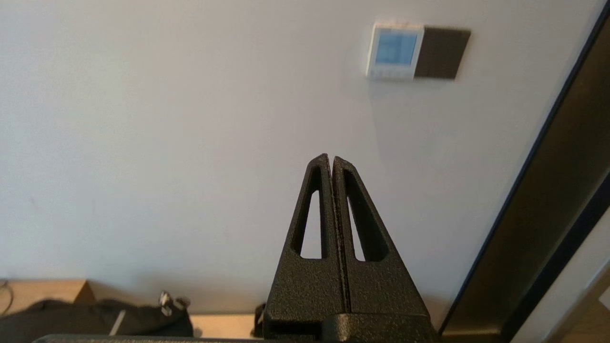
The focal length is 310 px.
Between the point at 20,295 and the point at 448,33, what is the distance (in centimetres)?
107.4

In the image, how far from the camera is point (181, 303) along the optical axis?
74.4cm

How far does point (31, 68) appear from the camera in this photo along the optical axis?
1.654 feet

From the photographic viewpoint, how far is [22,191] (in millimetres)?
624

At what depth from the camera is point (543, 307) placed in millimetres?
985

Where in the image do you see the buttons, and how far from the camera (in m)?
(391, 73), 0.547 m

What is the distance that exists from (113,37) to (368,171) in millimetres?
520

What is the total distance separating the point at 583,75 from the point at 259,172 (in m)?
0.658

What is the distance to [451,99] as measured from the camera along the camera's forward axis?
59.7 centimetres

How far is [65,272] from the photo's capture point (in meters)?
0.753

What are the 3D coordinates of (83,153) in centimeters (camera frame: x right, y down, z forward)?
(-42.8, -4.3, 59.1)

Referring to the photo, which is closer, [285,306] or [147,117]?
[285,306]

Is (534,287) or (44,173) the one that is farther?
(534,287)

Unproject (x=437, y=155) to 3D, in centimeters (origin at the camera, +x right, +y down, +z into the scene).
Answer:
(28.3, -4.4, 66.1)

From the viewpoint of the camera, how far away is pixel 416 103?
1.957 ft

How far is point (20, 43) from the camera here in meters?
0.484

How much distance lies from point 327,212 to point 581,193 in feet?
3.116

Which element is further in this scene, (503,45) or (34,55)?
(503,45)
